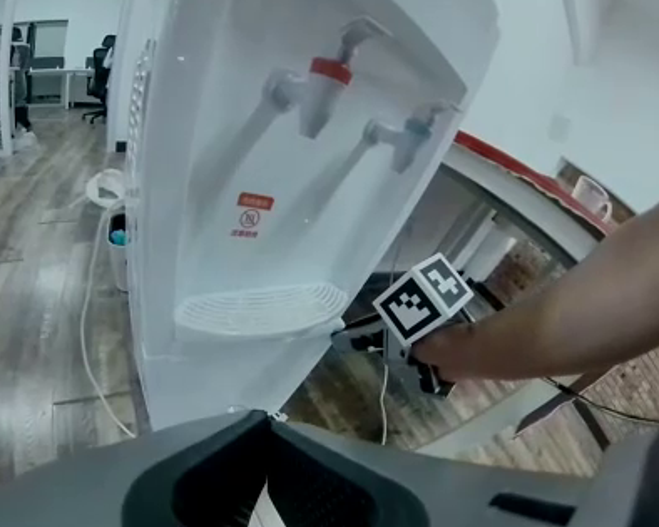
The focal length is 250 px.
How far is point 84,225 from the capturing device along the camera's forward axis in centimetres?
79.6

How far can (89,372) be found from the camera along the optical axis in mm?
405

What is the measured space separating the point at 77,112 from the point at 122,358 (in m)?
4.278

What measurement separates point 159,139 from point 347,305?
31.2cm

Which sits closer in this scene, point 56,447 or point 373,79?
point 373,79

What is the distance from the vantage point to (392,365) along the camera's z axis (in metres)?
0.322

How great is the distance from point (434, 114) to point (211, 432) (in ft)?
0.843

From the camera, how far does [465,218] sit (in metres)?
1.591

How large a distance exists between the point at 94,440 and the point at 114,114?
230.4 centimetres

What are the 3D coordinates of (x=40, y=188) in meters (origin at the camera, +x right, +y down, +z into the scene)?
(-1.558, -0.525, 0.838)

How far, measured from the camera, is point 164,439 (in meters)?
0.057

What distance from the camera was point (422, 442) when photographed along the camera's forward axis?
733 mm

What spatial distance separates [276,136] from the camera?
18.5cm

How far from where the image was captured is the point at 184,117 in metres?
0.114

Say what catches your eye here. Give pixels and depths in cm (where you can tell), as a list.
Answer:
- white cable (87, 370)
- white water dispenser (281, 99)
- drip tray (250, 310): 25.2 cm

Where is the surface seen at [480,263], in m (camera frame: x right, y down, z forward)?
(1.361, -0.031, 2.226)

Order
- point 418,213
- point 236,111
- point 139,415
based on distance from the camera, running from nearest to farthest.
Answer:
point 236,111, point 139,415, point 418,213

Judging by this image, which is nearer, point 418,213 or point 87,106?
point 418,213
